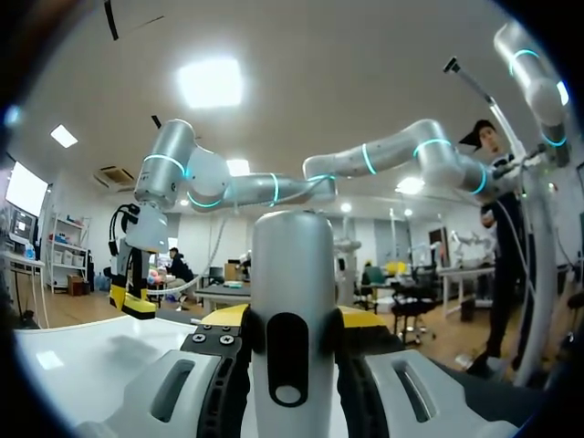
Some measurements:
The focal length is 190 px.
From the lens, pixel (235, 275) is about 2.03 metres away.
The scene depth at pixel (356, 170) is 0.56 metres.
Between pixel (311, 110) and pixel (237, 223), the one that lies farther from the camera is pixel (237, 223).
From the lens, pixel (443, 261) is about 4.07 metres away.
Going straight from pixel (356, 170) to pixel (421, 130) covers 0.24 metres.
